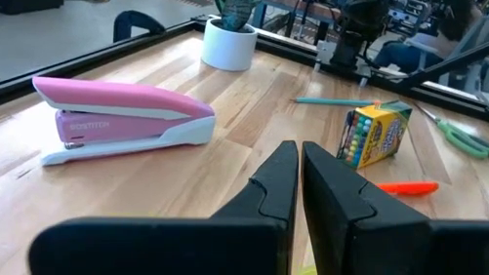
<question>What forward distance along the tool axis separates the fingertips from the crayon box at (376, 123)? Measure in m. A rough figure will do. Return JSON.</question>
<answer>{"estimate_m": 0.26}</answer>
<question>Tell me whether the jaws would still fall short of the pink stapler at (118, 118) once pushed 0.4 m along their axis. Return JSON.</question>
<answer>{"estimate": false}</answer>
<question>Please report the left/right offset of the crayon box at (376, 123) from the gripper. Measure in m. A rough figure will do. Return JSON. Count left as positive.</question>
<answer>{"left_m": -0.11}</answer>
<question>sideways offset the pink stapler at (118, 118) vs gripper
Measure in m. A rough figure will do. Return JSON. Positive means left.</question>
<answer>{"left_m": 0.17}</answer>
